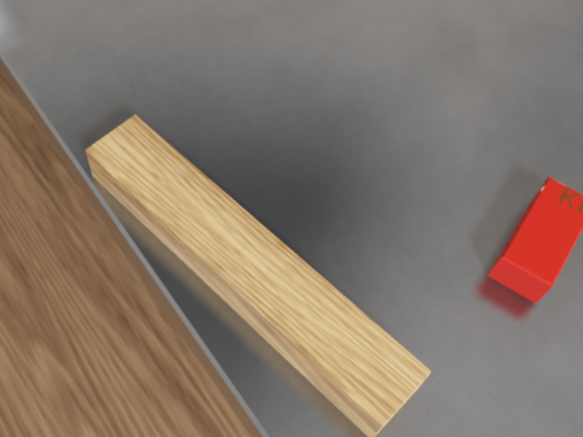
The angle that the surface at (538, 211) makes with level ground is 0°.
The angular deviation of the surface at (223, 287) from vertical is 0°.
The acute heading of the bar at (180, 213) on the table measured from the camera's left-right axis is 43°.
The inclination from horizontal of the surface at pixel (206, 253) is 1°.
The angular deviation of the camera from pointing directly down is 31°.
